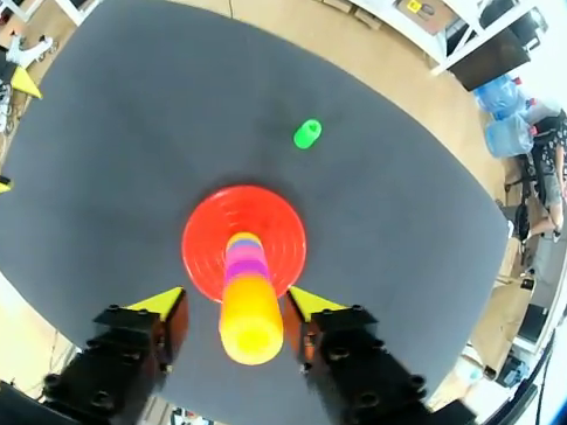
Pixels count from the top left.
Compare the depth of point column 358, row 91 and point column 128, row 179; which is closer to the camera? Reply in plain English.
Going with point column 128, row 179.

So how far away from us is point column 34, row 227 in this picture (metres)? A rough figure will do. Reply in plain English.
Depth: 0.27 m.

How far off is point column 336, row 161 from whoever took this picture (metres)? A rough figure will do. Reply in plain English.
0.36 m or so.

Looking at this photo, what's the depth of point column 270, row 44 (metres)? A rough figure will do. Reply in plain English.
Roughly 0.34 m.

